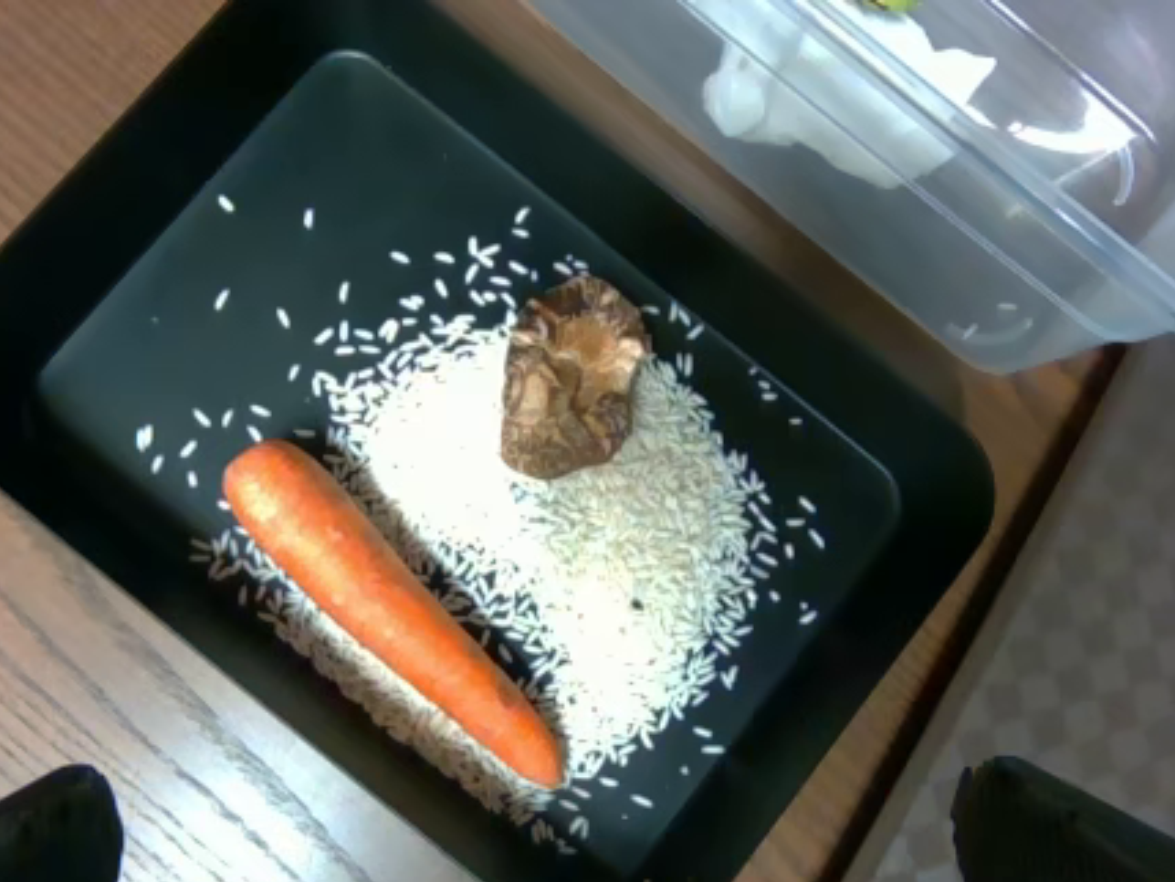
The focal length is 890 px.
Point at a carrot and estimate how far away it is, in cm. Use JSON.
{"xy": [299, 516], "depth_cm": 25.3}
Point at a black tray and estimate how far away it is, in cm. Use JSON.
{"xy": [80, 346], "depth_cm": 28.4}
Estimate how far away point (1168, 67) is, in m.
0.28
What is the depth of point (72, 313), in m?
0.28
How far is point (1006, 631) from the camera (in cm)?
29.3
